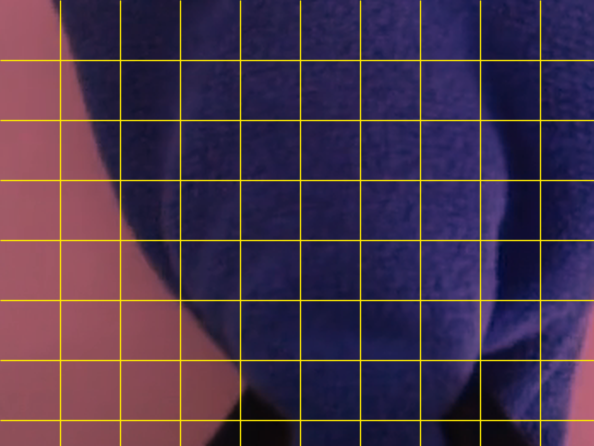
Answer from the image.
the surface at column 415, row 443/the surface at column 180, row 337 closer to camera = The surface at column 415, row 443.
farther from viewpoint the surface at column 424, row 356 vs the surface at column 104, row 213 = The surface at column 104, row 213.
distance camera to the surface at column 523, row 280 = 10.5 centimetres.
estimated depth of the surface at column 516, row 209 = 10.6 centimetres.
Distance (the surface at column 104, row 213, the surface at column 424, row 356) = 6.4 centimetres.
